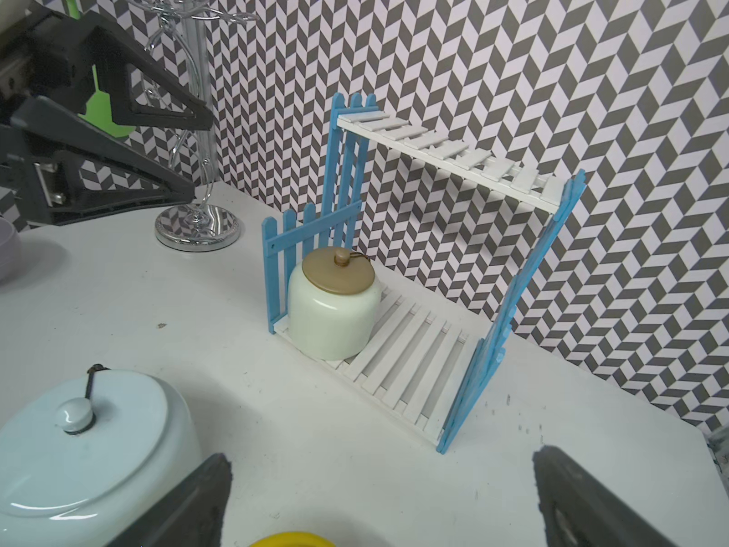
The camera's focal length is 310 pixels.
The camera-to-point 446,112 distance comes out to 0.50 m.
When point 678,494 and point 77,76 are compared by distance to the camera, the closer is point 77,76.
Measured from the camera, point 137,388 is 0.25 m away.
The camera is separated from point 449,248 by 0.58 m.
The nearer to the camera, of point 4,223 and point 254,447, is point 254,447.
